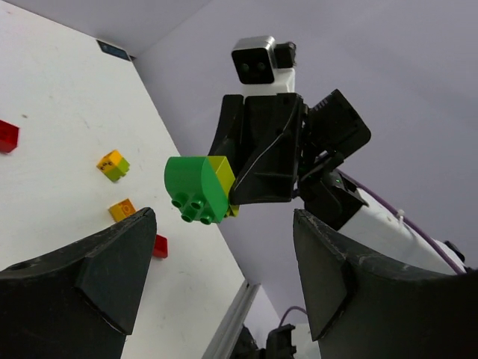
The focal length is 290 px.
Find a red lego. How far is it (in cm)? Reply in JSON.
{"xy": [160, 252], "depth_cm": 52.1}
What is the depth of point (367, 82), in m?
0.68
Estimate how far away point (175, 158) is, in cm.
20.0
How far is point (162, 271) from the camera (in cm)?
53.1
